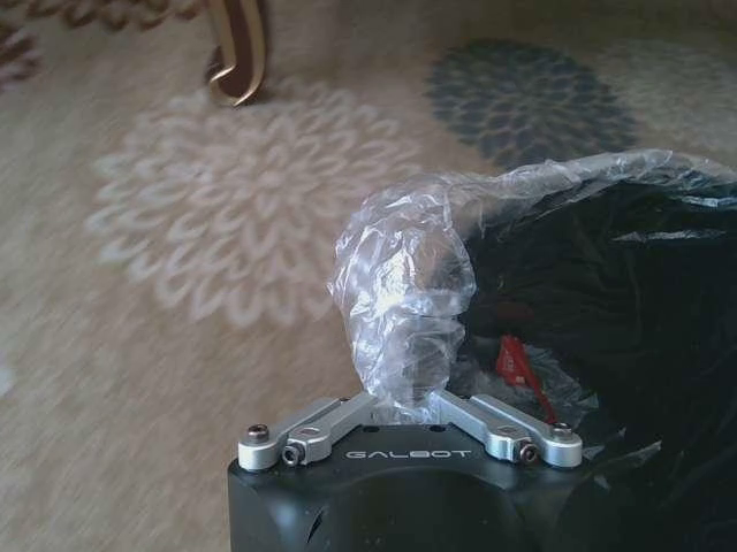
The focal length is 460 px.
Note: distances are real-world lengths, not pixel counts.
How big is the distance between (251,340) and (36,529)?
23.9 cm

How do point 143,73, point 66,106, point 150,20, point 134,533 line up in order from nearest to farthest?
point 134,533 → point 66,106 → point 143,73 → point 150,20

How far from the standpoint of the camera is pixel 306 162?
63.5 centimetres

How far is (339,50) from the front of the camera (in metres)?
0.779

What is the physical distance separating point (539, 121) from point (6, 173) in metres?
0.771

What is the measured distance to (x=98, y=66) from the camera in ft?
2.238

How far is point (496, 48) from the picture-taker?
2.773ft

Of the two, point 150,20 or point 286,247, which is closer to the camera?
point 286,247

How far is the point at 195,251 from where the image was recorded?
21.21 inches

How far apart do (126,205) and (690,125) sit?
92.3 centimetres

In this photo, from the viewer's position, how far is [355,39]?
0.801 metres

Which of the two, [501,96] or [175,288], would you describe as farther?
[501,96]

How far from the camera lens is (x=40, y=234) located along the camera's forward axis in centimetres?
52.4

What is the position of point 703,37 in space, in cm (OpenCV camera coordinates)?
(71.5, -52.7, 96.9)

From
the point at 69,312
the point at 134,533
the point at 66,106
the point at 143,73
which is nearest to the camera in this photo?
the point at 134,533

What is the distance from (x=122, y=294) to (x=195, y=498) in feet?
0.768

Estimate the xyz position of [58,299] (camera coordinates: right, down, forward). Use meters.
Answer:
(-0.338, 0.019, 0.486)

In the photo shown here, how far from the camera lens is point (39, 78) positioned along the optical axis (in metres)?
0.652

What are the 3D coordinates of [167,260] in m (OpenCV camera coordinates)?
(-0.237, -0.025, 0.528)

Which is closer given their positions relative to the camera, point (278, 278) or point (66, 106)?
point (278, 278)

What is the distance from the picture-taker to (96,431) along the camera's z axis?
425 millimetres

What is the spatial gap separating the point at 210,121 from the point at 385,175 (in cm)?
26.6

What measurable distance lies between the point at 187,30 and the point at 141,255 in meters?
0.454
